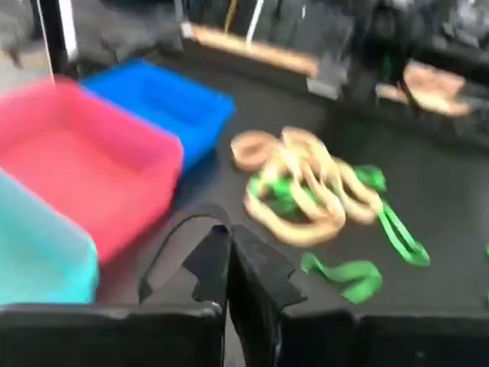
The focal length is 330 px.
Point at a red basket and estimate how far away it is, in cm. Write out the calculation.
Pixel: (97, 162)
Edges: (17, 92), (158, 217)
Apparent size = √((158 − 17)² + (217 − 92)²) = 188 px
Actual size ≈ 19.4 cm
Depth = focal length × actual size / apparent size = 330 × 19.4 / 188 = 34.1 cm
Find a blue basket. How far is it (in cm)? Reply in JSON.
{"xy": [185, 107], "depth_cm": 42.1}
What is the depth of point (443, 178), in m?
0.426
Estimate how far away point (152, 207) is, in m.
0.299
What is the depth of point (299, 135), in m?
0.443
